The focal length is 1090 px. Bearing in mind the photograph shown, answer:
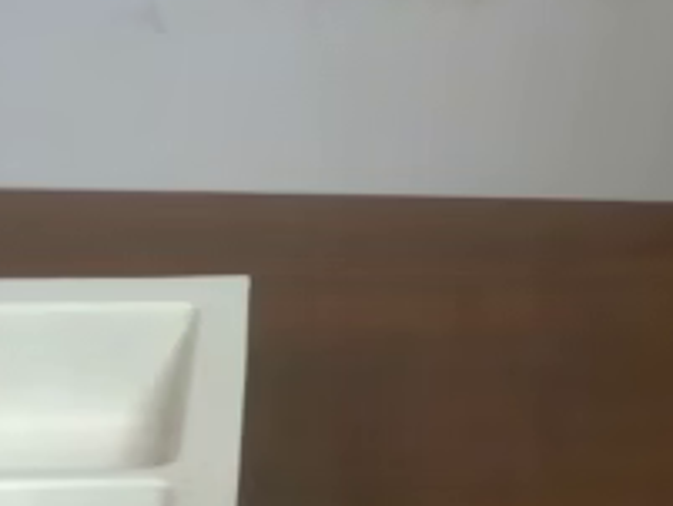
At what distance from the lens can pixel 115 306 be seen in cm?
41.0

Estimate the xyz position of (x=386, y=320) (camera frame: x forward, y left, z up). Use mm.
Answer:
(502, -24, -31)

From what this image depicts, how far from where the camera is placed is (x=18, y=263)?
1.801 feet

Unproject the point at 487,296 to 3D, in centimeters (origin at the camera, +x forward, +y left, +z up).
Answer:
(52.3, -7.4, -2.1)

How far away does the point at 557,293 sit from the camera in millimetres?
528

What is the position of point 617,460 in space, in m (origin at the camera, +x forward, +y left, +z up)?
(0.406, -0.109, -0.080)

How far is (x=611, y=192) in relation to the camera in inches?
24.87

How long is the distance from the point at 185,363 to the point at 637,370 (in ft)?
0.65

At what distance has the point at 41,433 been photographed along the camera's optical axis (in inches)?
16.36

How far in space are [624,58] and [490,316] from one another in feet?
0.61

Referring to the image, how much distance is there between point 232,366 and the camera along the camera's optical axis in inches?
14.52

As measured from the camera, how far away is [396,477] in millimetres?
398

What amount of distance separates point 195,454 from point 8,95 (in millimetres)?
342

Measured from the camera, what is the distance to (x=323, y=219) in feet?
1.97

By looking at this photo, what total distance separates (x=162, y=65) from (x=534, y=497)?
1.080ft

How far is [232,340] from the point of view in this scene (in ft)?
1.26
